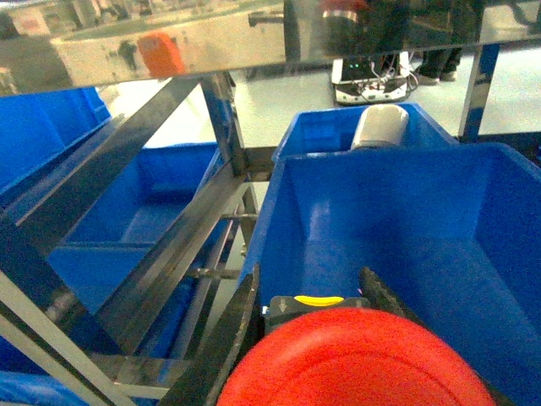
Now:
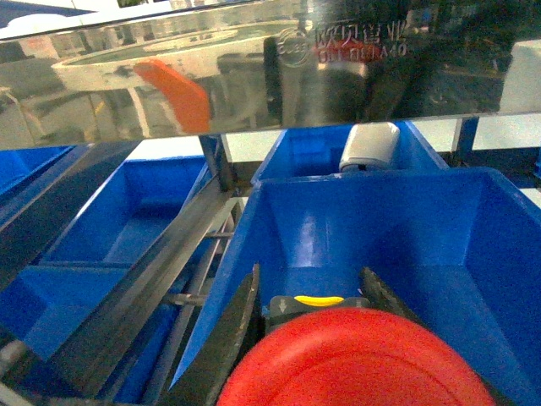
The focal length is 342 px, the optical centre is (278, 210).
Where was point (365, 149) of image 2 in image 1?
[375, 132]
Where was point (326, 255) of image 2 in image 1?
[343, 230]
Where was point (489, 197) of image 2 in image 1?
[500, 171]
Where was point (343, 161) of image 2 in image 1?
[354, 145]
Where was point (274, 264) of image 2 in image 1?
[294, 236]
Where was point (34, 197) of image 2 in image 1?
[74, 169]
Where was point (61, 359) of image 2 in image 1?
[101, 320]
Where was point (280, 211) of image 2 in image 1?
[299, 187]
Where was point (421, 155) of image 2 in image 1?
[431, 136]
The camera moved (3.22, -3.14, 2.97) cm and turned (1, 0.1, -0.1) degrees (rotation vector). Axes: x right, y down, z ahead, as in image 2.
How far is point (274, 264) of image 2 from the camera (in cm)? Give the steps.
In image 1: (294, 236)
Lens distortion: small
Without the rotation = (294, 236) rotated by (-1, -0.1, 0.1) degrees = (293, 242)
Disparity in y = 242 - 264 = -22 px
Pixels from centre = 242 - 210 = 32 px
Depth = (focal length × move down - pixels from centre × move ahead) / disparity = (342 × (-3.14) - 32 × 2.97) / (-22) = (-1073.88 - 95.04) / (-22) = -1168.92 / (-22) = 53.1 cm
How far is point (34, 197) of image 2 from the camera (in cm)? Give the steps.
In image 1: (74, 169)
Lens distortion: small
Without the rotation = (74, 169) rotated by (-1, -0.1, 0.1) degrees = (74, 175)
Disparity in x = 74 - 34 = 40 px
Pixels from centre = 74 - 278 = -204 px
Depth = (focal length × move right - pixels from centre × move ahead) / disparity = (342 × 3.22 - (-204) × 2.97) / 40 = (1101.24 - (-605.88)) / 40 = 1707.12 / 40 = 42.7 cm
